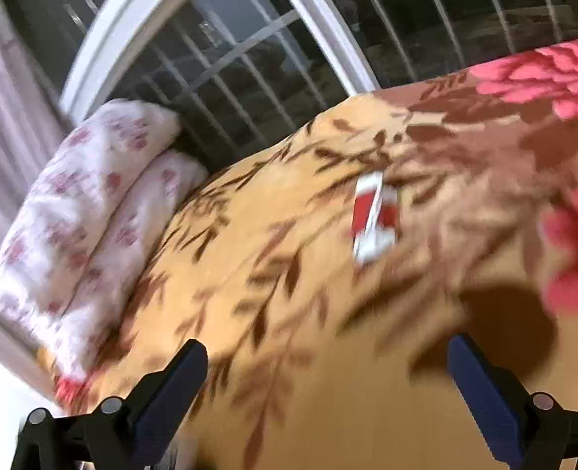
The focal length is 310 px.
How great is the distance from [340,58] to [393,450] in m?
0.522

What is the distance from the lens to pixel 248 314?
0.309 meters

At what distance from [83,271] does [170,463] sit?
0.424 metres

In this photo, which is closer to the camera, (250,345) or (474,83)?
(250,345)

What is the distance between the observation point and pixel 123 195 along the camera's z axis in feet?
1.888

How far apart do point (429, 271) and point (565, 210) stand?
0.433ft

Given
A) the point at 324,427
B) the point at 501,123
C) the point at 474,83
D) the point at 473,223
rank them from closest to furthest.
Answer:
the point at 324,427, the point at 473,223, the point at 501,123, the point at 474,83

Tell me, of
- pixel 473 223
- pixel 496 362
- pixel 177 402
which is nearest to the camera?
pixel 177 402

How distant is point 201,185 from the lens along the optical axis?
72.7 cm

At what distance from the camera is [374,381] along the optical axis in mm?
194

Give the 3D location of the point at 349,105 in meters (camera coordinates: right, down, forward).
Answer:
(0.094, -0.216, 0.467)

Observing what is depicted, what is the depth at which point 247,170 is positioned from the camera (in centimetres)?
60.7

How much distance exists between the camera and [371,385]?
0.193 metres

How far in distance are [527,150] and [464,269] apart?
160 mm

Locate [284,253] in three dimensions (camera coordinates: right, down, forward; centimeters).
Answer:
(-0.6, 2.1, 34.3)

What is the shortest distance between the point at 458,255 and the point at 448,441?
0.142 metres

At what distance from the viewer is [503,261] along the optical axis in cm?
18.6

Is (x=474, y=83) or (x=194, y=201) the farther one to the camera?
(x=194, y=201)

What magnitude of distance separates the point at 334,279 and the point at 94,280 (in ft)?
1.555

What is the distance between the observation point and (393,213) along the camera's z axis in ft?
0.917

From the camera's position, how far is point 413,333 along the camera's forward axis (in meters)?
0.200

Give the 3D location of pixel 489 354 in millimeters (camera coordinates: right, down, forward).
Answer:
(128, 77, 155)

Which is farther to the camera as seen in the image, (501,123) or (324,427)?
(501,123)
